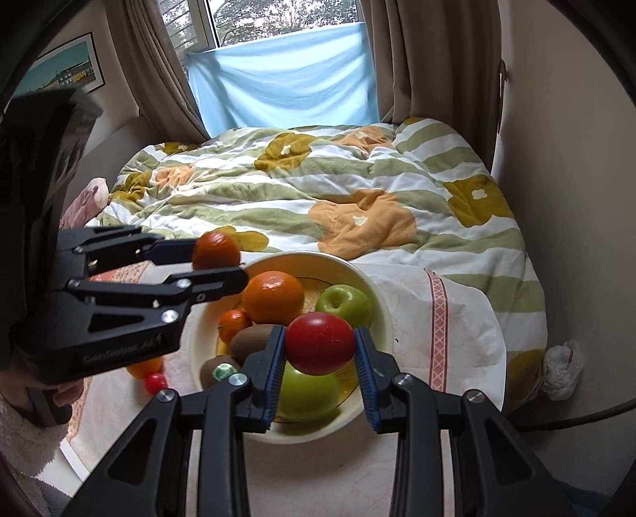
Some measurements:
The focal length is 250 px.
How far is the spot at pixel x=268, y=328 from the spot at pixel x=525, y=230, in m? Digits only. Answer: 1.022
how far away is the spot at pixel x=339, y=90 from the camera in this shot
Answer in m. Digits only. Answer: 1.058
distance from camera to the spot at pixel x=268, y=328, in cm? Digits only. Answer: 19.9
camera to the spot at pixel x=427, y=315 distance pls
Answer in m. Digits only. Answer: 0.233
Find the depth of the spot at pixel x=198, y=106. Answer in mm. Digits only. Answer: 1187
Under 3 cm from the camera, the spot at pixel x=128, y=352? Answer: nope
